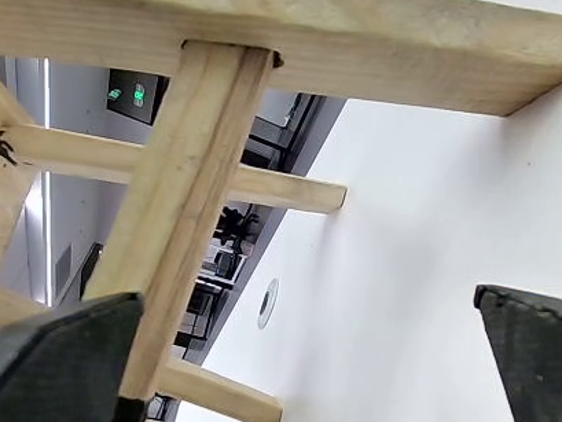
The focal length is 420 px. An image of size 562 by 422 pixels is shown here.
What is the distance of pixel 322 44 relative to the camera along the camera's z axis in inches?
5.27

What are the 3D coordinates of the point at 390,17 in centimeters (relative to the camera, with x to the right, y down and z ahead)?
(3.3, -5.7, 13.0)

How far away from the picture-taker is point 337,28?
0.13m

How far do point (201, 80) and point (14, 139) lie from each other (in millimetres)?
214

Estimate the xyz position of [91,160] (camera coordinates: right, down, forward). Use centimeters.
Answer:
(-12.5, -3.3, 29.9)

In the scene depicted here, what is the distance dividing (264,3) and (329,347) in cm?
19.2

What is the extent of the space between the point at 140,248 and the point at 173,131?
0.122 ft

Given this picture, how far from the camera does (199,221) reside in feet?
0.43

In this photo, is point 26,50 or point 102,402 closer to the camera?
point 102,402

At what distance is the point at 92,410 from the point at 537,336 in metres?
0.08

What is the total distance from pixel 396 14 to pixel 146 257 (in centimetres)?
10.4

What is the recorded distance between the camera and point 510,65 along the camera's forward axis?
0.432 feet

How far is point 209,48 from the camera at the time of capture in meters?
0.14

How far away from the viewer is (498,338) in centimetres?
8.5

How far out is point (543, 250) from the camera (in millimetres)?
118

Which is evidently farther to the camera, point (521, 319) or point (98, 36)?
point (98, 36)

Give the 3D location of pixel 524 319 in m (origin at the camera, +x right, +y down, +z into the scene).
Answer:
(0.047, 0.021, 0.074)

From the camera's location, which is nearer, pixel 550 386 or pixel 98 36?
pixel 550 386

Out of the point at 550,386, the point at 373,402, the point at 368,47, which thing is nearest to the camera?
the point at 550,386

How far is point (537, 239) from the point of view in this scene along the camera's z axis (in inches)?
4.78

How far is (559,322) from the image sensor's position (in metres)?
0.06

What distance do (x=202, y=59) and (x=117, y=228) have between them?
2.31 inches

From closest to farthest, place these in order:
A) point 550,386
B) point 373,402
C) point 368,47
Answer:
point 550,386
point 368,47
point 373,402
